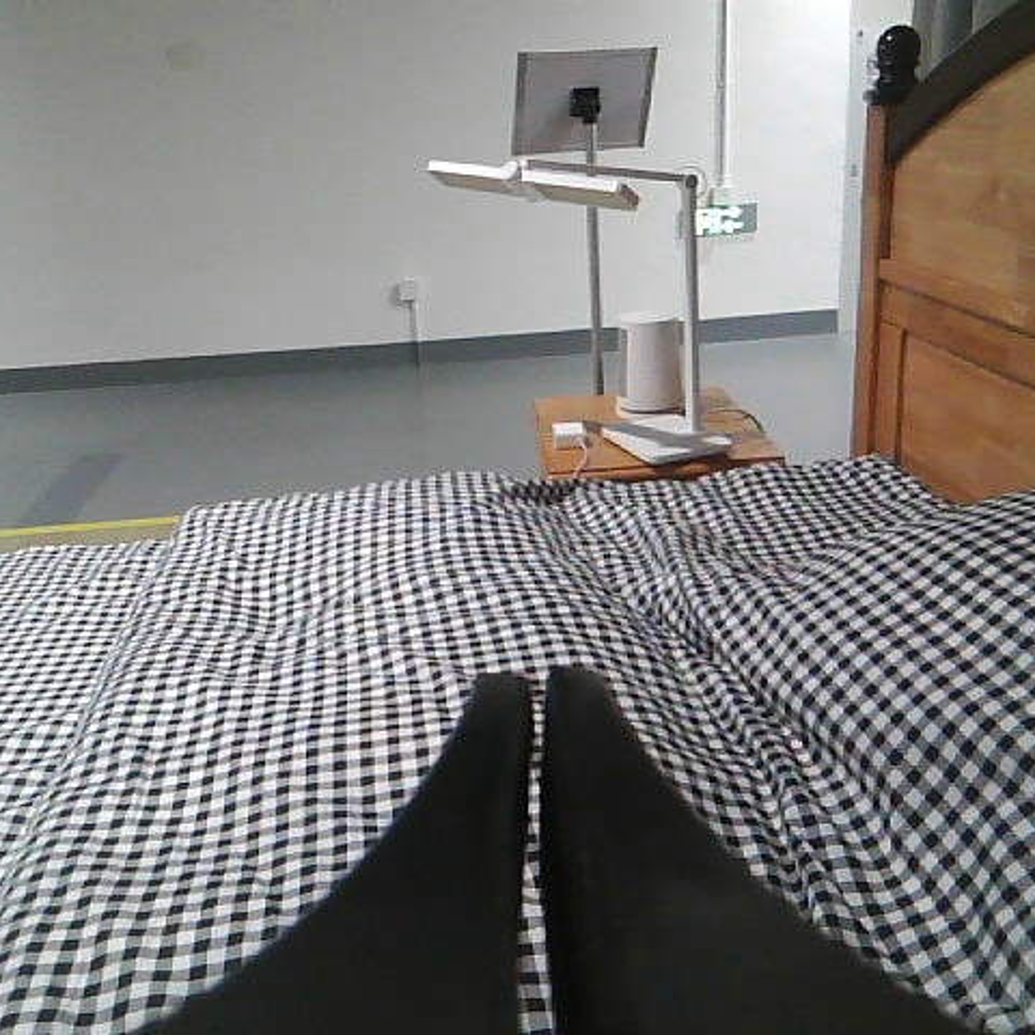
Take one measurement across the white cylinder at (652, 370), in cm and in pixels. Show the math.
Actual span ≈ 18.1 cm
Edges: (652, 315), (652, 412)
Span in pixels = 412 - 315 = 97 px
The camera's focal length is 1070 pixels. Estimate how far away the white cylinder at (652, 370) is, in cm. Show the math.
Distance from the camera = focal length × actual span / span in pixels = 1070 × 18.1 / 97 = 199.7 cm
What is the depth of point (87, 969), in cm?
66.5
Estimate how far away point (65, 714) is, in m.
1.114
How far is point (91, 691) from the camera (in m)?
1.160
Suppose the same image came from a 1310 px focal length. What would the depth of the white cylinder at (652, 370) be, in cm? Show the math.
Distance from the camera = focal length × actual span / span in pixels = 1310 × 18.1 / 97 = 244.4 cm
